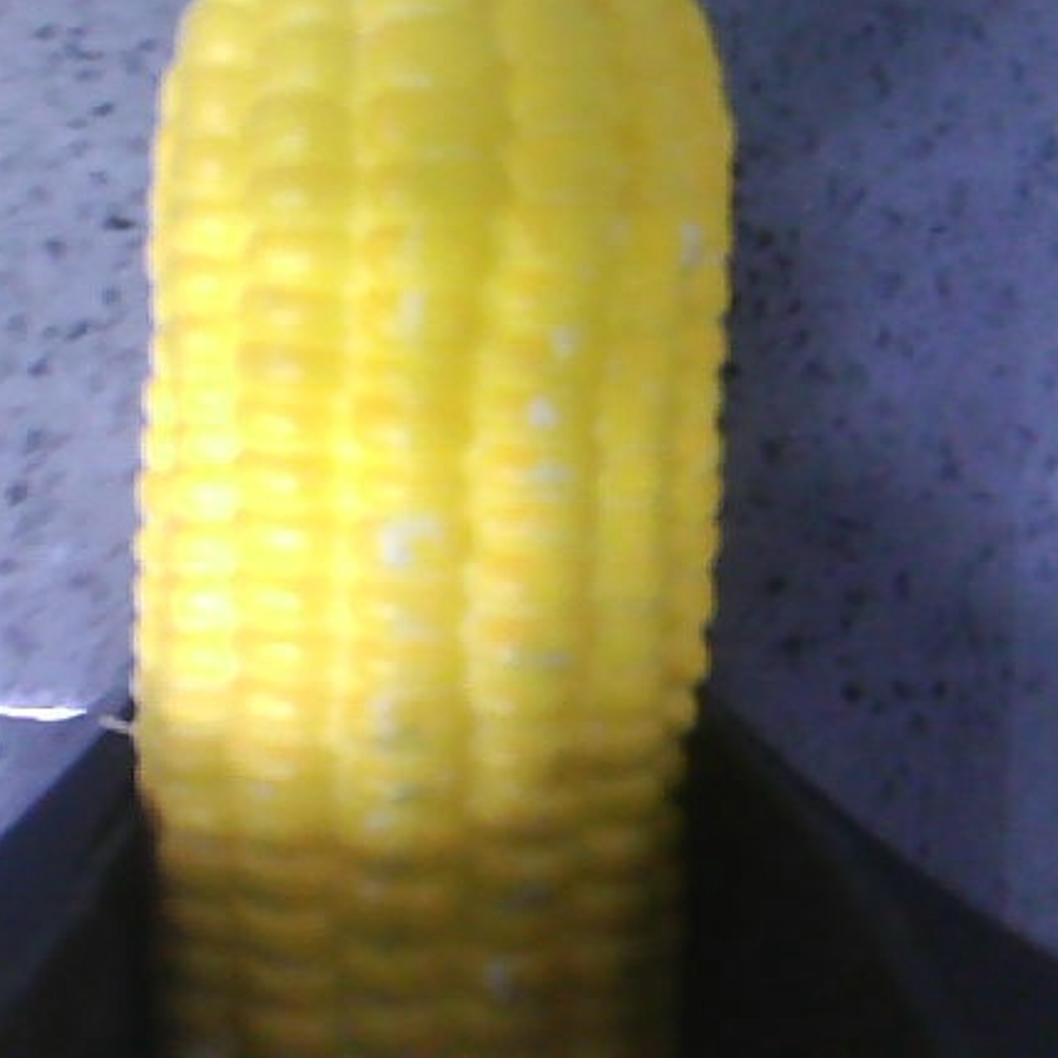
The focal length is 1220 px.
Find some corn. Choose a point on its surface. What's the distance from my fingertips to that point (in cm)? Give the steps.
Where the fingertips would meet: pixel (427, 769), depth ≈ 11.7 cm
Corn: pixel (439, 201), depth ≈ 8.3 cm
Forward = object depth - fingertip depth = 8.3 - 11.7 = -3.4 cm
Right of the fingertips ≈ 0.0 cm
Down from the fingertips ≈ -4.8 cm
Distance = sqrt(forward^2 + right^2 + down^2) = sqrt((-3.4)^2 + 0.0^2 + (-4.8)^2) = 5.9 cm
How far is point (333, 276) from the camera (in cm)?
8.4
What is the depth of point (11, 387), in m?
0.137
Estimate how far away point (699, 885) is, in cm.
7.7
